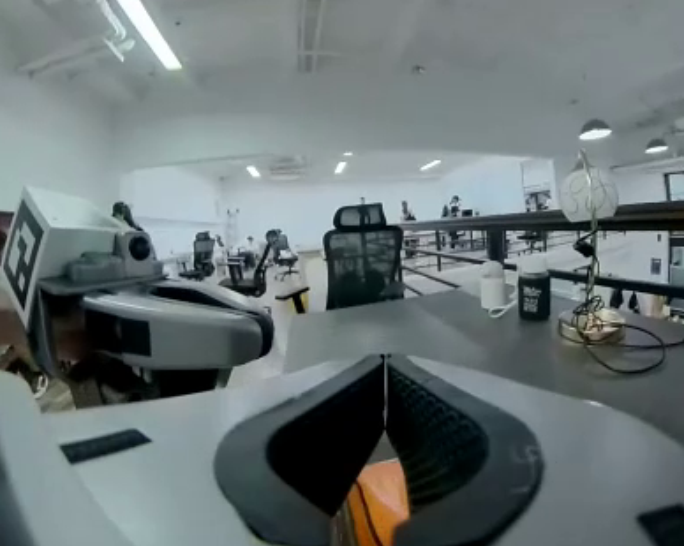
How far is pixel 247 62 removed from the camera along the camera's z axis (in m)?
2.739

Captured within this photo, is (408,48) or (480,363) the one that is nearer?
(480,363)

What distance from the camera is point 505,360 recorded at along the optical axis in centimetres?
43.9

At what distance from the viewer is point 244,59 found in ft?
8.769

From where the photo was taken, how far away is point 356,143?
10.517ft

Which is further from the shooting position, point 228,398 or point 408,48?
point 408,48

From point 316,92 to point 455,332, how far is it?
348.8 cm

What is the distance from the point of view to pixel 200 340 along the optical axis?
12.4 centimetres

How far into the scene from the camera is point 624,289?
0.518 meters

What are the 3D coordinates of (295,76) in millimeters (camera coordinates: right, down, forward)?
(-694, -2510, 2920)

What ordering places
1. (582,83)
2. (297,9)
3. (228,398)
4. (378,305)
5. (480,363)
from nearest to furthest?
(228,398) → (480,363) → (378,305) → (297,9) → (582,83)

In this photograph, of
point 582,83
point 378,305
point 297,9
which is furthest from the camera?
point 582,83

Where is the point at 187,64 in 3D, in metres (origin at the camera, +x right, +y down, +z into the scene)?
(-2.091, -2.535, 2.610)

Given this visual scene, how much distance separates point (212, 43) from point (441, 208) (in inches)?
169.52

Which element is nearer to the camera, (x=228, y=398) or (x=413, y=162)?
(x=228, y=398)

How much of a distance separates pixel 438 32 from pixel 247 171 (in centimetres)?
405.2

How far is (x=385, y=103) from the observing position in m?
2.999

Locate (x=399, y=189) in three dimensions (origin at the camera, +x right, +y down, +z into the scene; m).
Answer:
(1.029, -1.525, 4.608)

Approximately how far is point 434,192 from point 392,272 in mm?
3541

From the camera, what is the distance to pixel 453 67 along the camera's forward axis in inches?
107.69

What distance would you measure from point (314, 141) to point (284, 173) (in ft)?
5.747

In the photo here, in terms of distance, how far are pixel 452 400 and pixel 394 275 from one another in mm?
1539

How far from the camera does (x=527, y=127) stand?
2965 mm
